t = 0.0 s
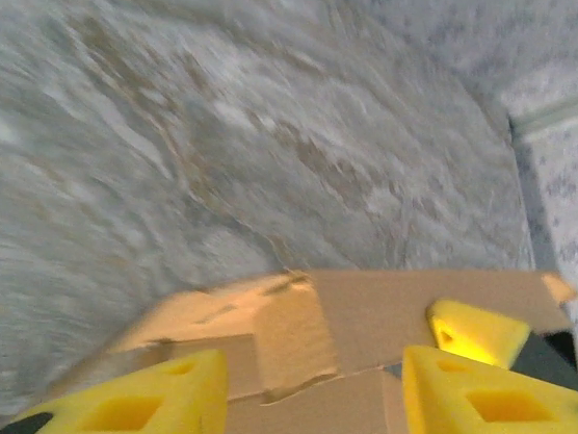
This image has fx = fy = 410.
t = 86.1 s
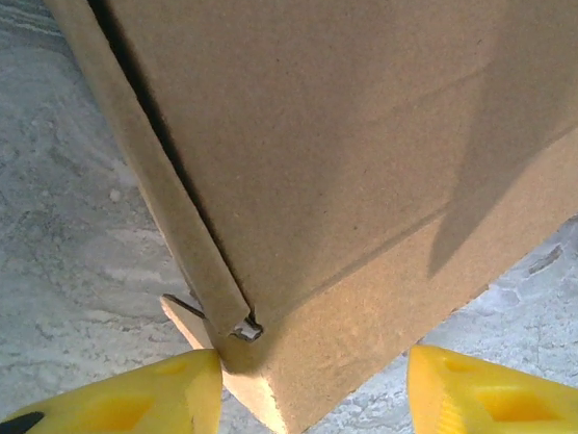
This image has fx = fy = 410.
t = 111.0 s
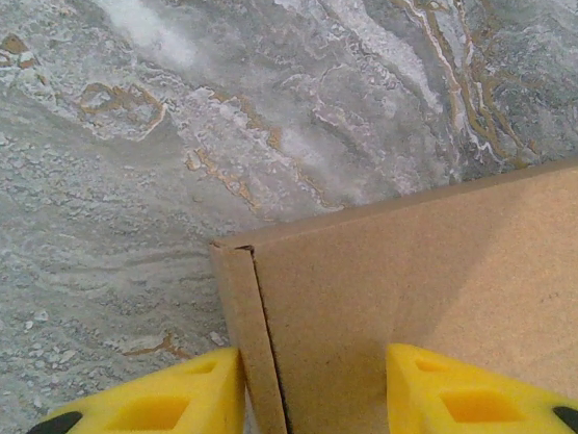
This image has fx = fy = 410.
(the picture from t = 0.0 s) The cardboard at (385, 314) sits 15.5 cm from the camera.
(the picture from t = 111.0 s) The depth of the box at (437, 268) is 9.6 cm.
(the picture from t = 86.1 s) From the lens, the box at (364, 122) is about 8.2 cm away.
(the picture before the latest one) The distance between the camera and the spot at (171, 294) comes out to 11.1 cm.
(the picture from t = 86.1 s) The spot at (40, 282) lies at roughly 9.8 cm from the camera.
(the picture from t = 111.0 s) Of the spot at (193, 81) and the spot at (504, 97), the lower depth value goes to the spot at (193, 81).
